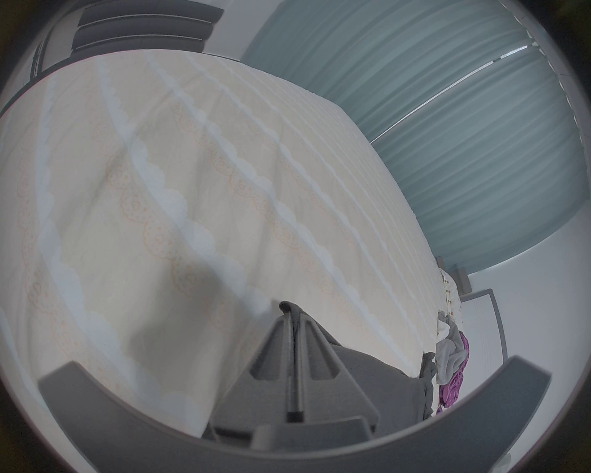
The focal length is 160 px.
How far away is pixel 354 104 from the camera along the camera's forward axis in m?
1.030

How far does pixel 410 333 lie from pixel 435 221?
1.471 meters

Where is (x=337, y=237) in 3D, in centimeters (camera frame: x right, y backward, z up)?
(5.1, -18.6, -0.1)

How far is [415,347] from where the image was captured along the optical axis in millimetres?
240

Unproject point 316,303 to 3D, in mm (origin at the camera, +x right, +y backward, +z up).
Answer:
(18, -129, -57)

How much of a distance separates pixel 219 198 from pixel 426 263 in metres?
0.829

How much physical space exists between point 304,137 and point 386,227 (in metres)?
0.256

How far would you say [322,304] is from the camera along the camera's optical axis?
0.435ft

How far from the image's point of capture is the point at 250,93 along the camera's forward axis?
20.6cm

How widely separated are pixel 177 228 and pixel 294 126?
254 millimetres

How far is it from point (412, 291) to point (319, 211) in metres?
0.335

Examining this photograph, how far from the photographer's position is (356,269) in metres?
0.187

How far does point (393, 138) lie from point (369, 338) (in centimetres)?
143.4

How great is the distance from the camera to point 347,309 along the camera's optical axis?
150mm

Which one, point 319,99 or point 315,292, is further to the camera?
point 319,99

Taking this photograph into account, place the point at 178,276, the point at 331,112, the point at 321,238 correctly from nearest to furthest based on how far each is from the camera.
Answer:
the point at 178,276 → the point at 321,238 → the point at 331,112

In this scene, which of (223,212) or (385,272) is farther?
(385,272)

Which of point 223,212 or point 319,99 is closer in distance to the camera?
point 223,212

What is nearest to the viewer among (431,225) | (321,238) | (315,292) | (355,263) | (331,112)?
(315,292)

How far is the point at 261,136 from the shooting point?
6.80 inches

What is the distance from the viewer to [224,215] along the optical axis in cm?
10.6

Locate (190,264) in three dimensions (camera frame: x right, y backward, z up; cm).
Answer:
(-6.0, -8.1, -1.6)

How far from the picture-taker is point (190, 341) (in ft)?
0.214
